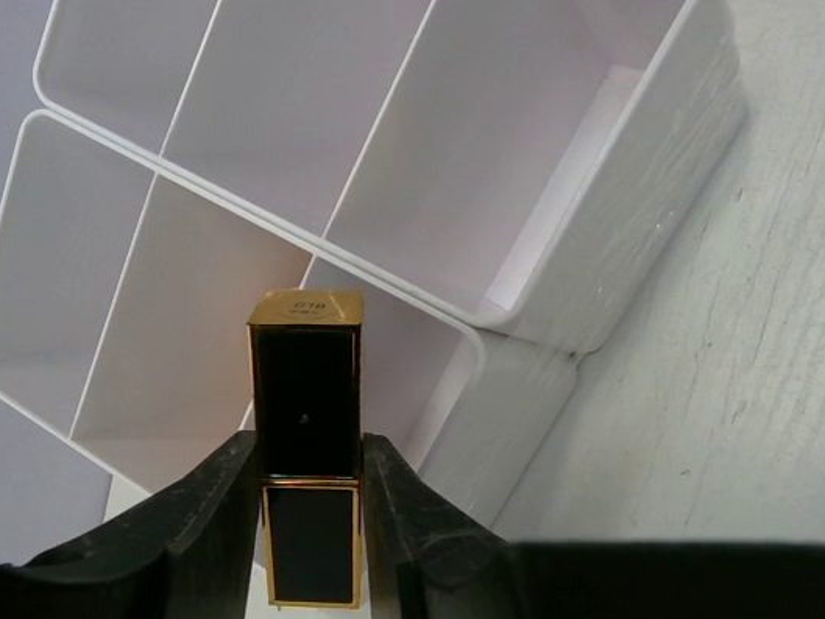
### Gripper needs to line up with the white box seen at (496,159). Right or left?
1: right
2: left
1

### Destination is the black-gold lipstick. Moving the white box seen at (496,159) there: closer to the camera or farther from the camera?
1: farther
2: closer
2

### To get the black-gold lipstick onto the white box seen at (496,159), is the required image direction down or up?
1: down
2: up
2

